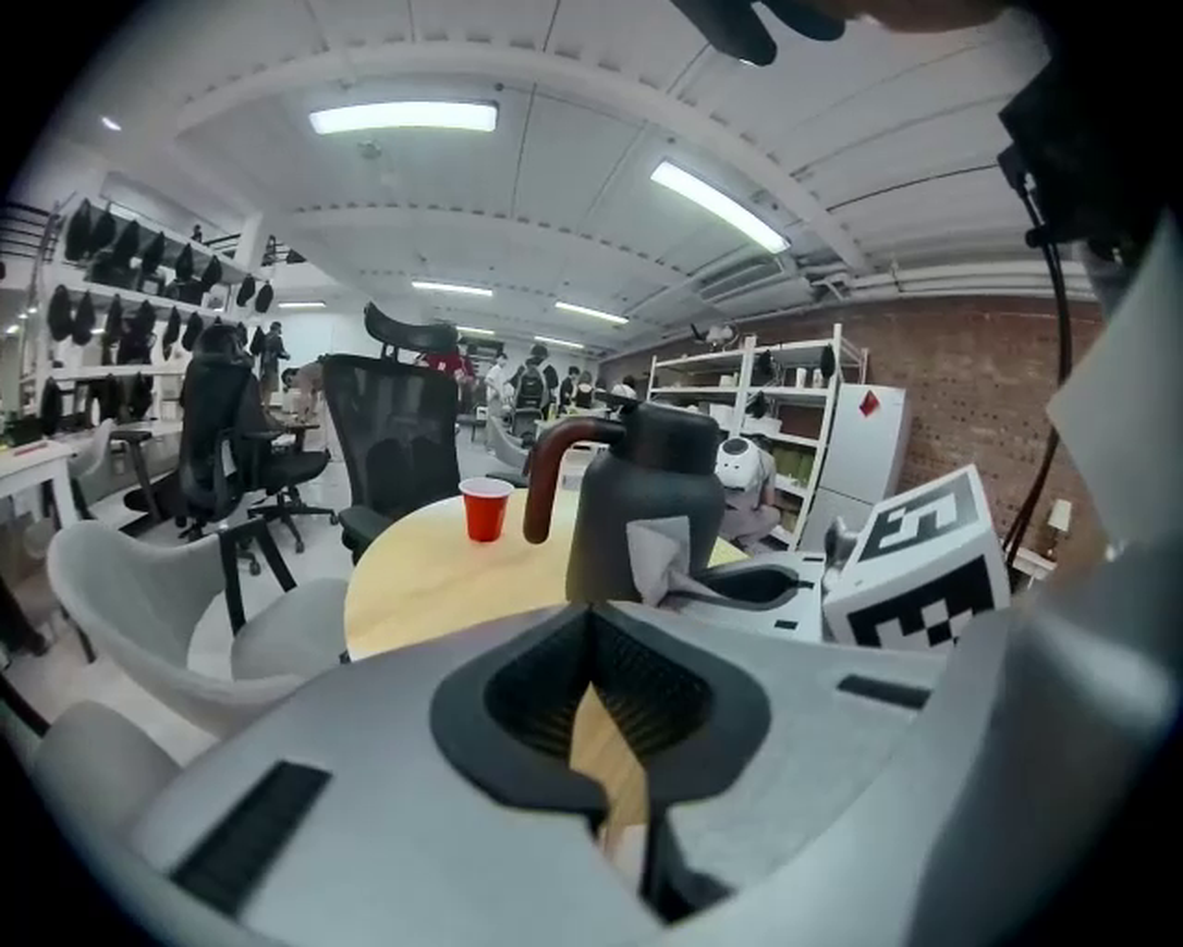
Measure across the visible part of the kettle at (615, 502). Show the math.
Actual size ≈ 15.8 cm
Opposite edges: (528, 506), (724, 498)
Size in pixels = sqrt((724 - 528)^2 + (506 - 498)^2) = 196 px
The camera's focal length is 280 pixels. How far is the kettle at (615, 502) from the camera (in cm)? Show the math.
Distance from the camera = focal length * actual size / size in pixels = 280 * 15.8 / 196 = 22.6 cm
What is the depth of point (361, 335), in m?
4.243
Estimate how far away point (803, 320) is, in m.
2.581
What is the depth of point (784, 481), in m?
2.280
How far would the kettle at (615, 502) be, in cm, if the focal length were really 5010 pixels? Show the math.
Distance from the camera = focal length * actual size / size in pixels = 5010 * 15.8 / 196 = 403.9 cm
